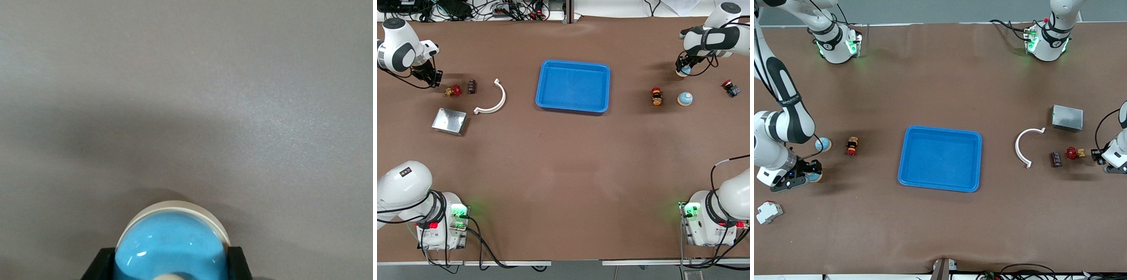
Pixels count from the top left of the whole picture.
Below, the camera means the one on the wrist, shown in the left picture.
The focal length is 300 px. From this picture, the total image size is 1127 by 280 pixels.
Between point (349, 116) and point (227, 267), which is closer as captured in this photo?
point (227, 267)

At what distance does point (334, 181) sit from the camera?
18.4 centimetres

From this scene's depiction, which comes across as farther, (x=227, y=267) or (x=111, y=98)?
(x=111, y=98)

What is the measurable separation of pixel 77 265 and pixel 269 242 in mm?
128

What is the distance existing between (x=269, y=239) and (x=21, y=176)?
0.550 feet

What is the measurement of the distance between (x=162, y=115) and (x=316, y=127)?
0.096 m

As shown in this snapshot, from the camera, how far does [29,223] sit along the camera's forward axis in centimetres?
19.5

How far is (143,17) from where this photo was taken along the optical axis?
0.186m

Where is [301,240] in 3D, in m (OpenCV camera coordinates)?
(0.075, 0.065, 0.187)

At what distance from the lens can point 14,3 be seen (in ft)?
0.622

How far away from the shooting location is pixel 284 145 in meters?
0.185

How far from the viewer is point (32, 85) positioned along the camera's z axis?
0.627ft

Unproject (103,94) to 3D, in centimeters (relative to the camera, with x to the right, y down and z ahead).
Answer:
(-5.2, -2.8, 18.9)

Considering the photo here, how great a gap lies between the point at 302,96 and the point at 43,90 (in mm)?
164

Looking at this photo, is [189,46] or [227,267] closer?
[227,267]

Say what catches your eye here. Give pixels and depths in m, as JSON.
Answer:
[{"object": "bell", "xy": [171, 270], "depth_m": 0.127}]

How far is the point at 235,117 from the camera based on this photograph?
0.610ft

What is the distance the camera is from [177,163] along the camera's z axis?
0.189m
